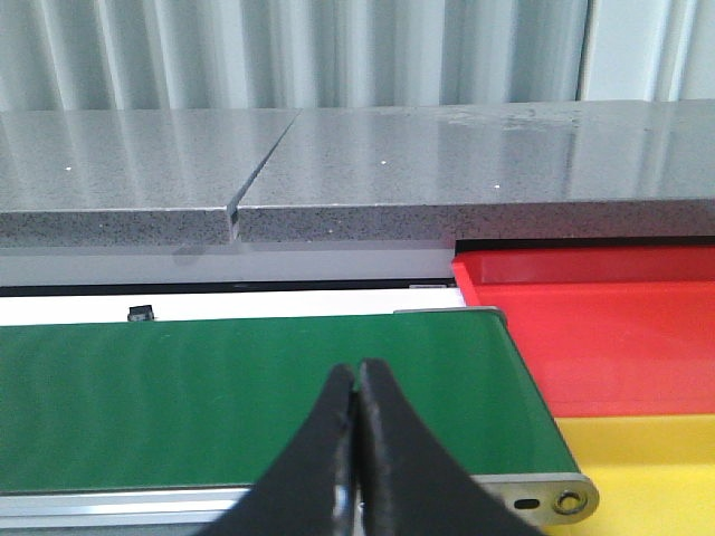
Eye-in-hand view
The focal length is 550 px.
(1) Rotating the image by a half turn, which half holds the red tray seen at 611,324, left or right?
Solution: left
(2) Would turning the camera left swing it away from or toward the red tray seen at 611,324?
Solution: away from
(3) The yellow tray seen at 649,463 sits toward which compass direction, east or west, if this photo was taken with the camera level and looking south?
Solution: west
